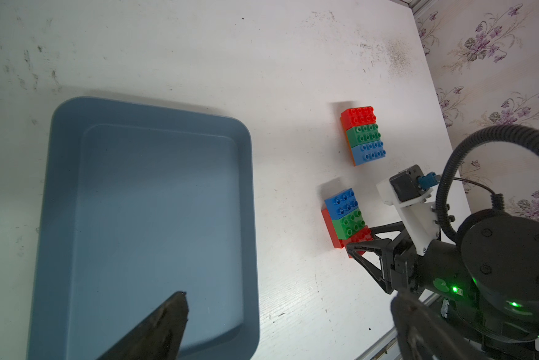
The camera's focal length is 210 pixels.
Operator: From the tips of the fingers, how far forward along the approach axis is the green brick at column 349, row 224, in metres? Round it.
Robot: 0.20
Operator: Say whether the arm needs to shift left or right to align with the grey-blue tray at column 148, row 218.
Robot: left
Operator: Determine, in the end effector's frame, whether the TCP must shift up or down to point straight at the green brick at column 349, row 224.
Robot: down
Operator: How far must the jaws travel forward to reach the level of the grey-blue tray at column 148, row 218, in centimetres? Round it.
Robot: 13
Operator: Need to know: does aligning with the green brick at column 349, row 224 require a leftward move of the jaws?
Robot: No
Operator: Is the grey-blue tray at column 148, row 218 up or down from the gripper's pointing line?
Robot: down
